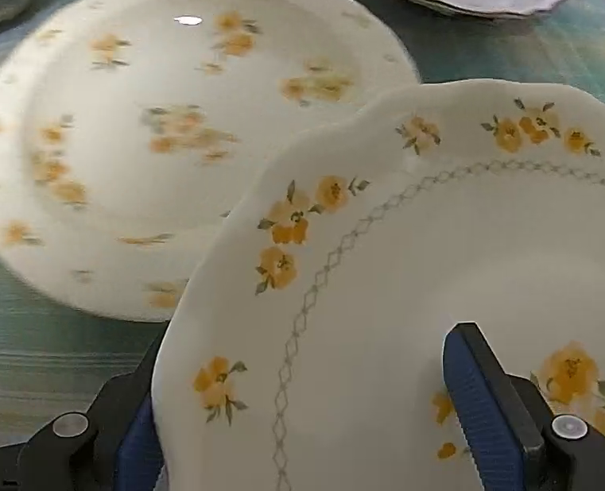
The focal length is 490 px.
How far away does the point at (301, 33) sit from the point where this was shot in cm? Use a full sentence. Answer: The range from the camera to the point at (301, 33) is 23.4 cm.
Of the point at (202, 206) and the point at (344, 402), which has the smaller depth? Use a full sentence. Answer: In the depth comparison of the point at (202, 206) and the point at (344, 402), the closer one is the point at (344, 402).
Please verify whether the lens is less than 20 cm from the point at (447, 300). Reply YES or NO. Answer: YES
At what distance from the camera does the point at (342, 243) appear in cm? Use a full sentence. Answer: The depth of the point at (342, 243) is 12.7 cm.
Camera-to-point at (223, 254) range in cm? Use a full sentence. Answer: The distance between the camera and the point at (223, 254) comes out to 10.6 cm.
